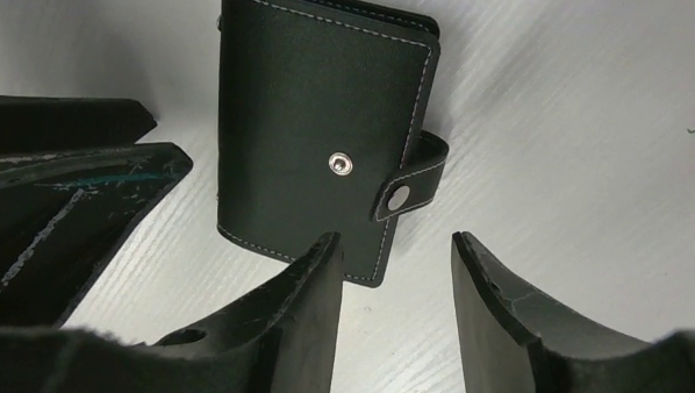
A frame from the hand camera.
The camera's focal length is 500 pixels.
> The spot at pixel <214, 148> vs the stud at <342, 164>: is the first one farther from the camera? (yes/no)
Yes.
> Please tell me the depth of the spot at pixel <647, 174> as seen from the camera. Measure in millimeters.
Around 175 millimeters.
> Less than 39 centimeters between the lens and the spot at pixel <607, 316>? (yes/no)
Yes.
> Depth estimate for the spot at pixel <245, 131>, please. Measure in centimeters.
That's 19.1 centimeters.
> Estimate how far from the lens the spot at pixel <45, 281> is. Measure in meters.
The spot at pixel <45, 281> sits about 0.170 meters away.
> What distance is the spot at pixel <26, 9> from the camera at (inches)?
I'd estimate 8.0 inches.
